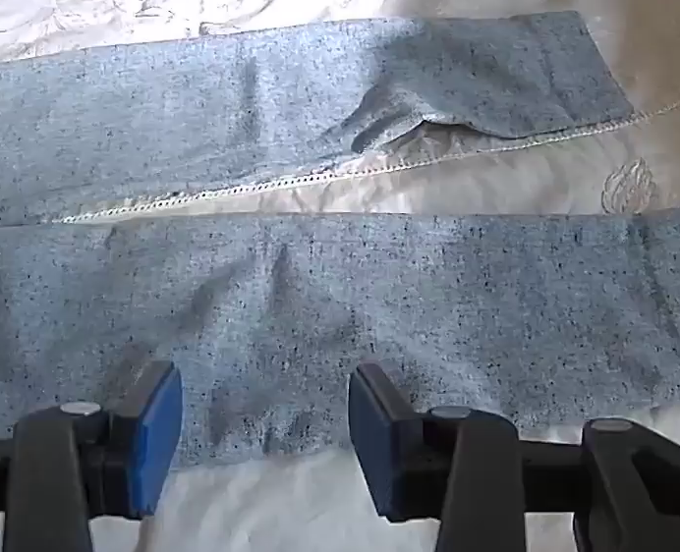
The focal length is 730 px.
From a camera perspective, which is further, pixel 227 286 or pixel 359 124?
pixel 359 124

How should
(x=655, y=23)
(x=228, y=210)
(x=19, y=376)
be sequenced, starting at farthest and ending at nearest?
(x=655, y=23) > (x=228, y=210) > (x=19, y=376)

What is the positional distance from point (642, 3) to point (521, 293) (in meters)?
0.35

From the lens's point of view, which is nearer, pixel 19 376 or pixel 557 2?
pixel 19 376

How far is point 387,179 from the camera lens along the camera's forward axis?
515 millimetres

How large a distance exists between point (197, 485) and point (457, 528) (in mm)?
323

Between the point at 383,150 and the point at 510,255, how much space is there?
13.8 cm

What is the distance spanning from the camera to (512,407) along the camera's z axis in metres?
0.38

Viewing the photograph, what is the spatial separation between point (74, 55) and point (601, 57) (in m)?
0.47

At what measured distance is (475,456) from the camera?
0.09m

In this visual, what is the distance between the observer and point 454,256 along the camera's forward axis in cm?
45.6

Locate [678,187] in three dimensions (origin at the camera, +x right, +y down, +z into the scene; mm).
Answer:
(242, -58, 481)

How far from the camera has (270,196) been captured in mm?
510

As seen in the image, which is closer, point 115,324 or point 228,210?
point 115,324

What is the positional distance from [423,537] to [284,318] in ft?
0.51

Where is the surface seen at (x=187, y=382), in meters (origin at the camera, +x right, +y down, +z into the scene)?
(-0.085, 0.061, 0.402)

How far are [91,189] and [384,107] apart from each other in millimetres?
231

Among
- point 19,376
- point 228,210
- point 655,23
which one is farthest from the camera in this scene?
point 655,23

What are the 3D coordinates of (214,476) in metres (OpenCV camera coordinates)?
(-0.064, 0.107, 0.374)

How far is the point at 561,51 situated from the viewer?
0.58 metres

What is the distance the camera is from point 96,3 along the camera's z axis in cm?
68.4

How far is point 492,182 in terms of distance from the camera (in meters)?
0.50

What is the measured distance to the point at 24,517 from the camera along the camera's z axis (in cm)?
6.7
